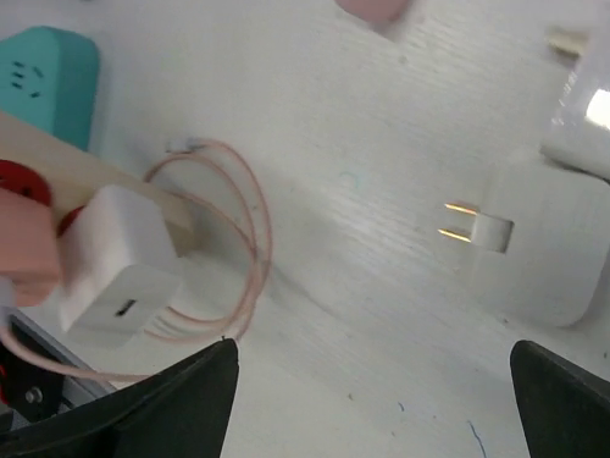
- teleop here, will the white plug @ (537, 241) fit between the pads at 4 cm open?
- No.
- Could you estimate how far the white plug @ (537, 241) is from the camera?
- About 0.212 m.
